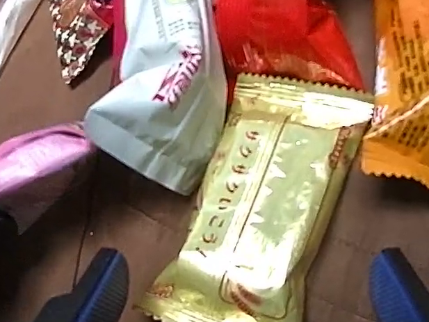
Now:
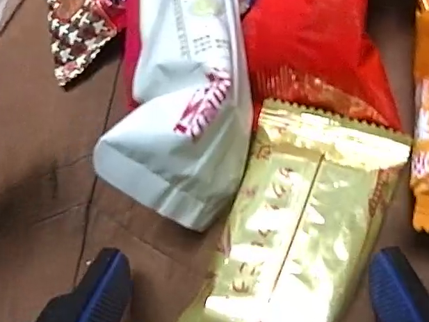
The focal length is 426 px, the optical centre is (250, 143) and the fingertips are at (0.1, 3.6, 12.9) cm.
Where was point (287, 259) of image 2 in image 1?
[251, 211]
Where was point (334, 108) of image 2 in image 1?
[298, 75]
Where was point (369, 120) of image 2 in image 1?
[331, 82]
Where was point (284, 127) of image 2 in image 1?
[256, 97]
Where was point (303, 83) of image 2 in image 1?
[266, 55]
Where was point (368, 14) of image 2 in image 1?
out of view
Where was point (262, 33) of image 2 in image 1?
[223, 13]
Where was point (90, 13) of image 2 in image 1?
[84, 17]
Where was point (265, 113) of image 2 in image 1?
[239, 86]
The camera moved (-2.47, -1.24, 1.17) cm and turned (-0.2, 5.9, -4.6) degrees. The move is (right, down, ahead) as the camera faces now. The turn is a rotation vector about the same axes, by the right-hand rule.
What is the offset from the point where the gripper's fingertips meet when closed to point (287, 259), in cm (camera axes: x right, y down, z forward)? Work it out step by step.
Same point in image 1: (251, 211)
Lens distortion: small
With the camera's turn undone = (251, 211) rotated by (0.2, -5.9, 4.6) degrees = (202, 208)
Parallax in x = 202 - 287 = -85 px
Pixels from centre = 202 - 250 = -48 px
Depth = (focal length · move right - pixels from centre · move ahead) / parallax = (426 · (-2.47) - (-48) · 1.17) / (-85) = (-1052.22 - (-56.16)) / (-85) = -996.06 / (-85) = 11.7 cm
Right of the camera = (x - centre x) · depth / focal length = (287 - 250) · 11.7 / 426 = 1.0 cm
Down from the camera = (y - centre y) · depth / focal length = (259 - 143) · 11.7 / 426 = 3.2 cm
From the fingertips = (right, down, depth) - fingertips = (1.0, 3.2, 11.7) - (0.1, 3.6, 12.9) = (0.9, -0.4, -1.2) cm
Between the fingers? yes
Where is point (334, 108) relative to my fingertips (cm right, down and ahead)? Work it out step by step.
Same point in image 1: (298, 75)
Lens distortion: small
With the camera's turn undone = (298, 75) rotated by (0.2, -5.9, 4.6) degrees = (259, 76)
Parallax in x = 259 - 334 = -75 px
Pixels from centre = 259 - 250 = 9 px
Depth = (focal length · move right - pixels from centre · move ahead) / parallax = (426 · (-2.47) - 9 · 1.17) / (-75) = (-1052.22 - 10.53) / (-75) = -1062.75 / (-75) = 14.2 cm
Right of the camera = (x - centre x) · depth / focal length = (334 - 250) · 14.2 / 426 = 2.8 cm
Down from the camera = (y - centre y) · depth / focal length = (108 - 143) · 14.2 / 426 = -1.2 cm
From the fingertips = (right, down, depth) - fingertips = (2.8, -1.2, 14.2) - (0.1, 3.6, 12.9) = (2.7, -4.8, 1.3) cm
Between the fingers? no
